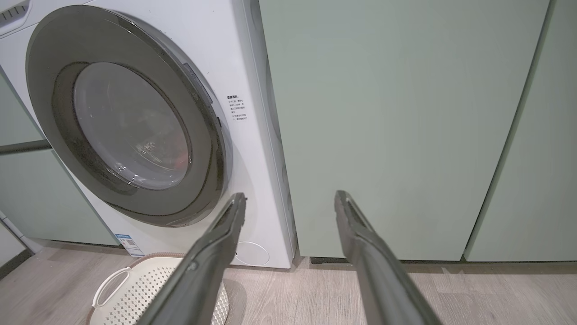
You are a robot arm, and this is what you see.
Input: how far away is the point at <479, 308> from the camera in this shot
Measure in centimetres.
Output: 51.0 centimetres
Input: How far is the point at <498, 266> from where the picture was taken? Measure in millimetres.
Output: 599 millimetres
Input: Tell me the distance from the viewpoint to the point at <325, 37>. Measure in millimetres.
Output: 346 millimetres
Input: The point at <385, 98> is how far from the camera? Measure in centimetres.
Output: 37.6 centimetres
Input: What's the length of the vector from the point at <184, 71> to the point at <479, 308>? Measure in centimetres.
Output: 83.6 centimetres
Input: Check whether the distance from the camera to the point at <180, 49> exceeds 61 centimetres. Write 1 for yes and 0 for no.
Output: 0
